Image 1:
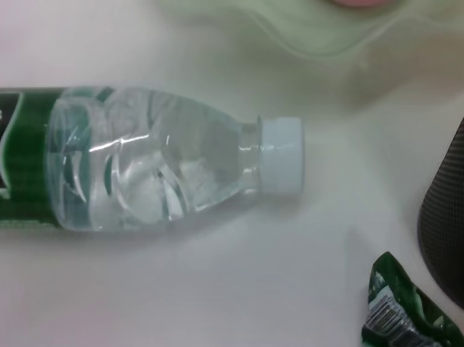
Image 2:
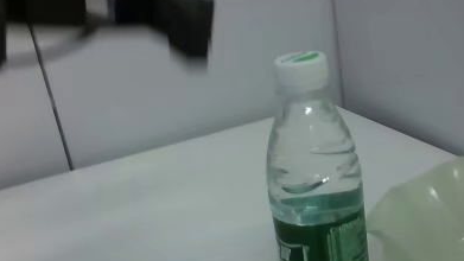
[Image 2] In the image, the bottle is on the right.
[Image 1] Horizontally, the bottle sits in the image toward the left.
